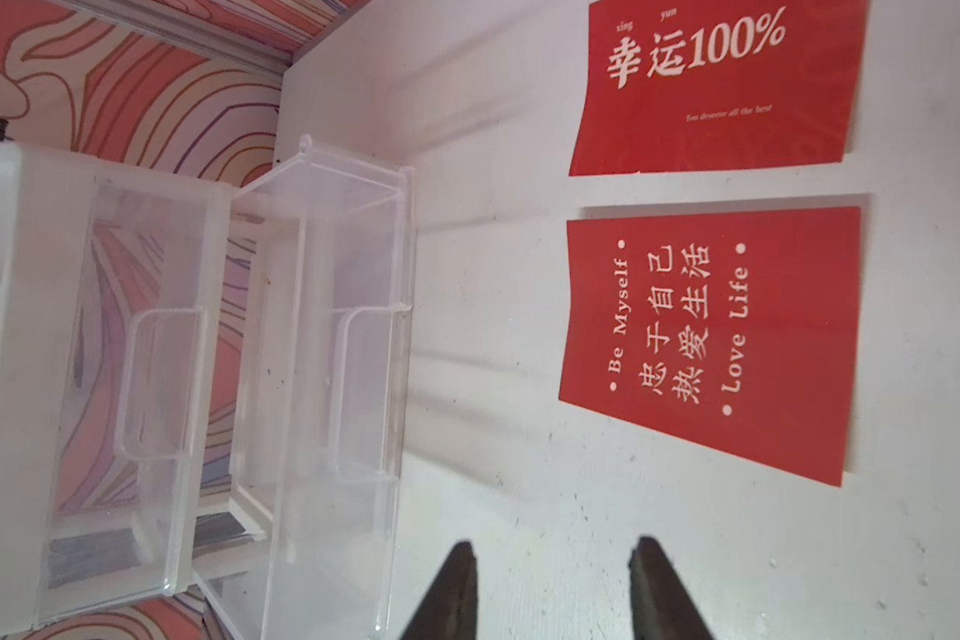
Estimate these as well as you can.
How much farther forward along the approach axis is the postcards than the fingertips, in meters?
0.133 m
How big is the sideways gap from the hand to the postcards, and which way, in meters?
Right by 0.068 m
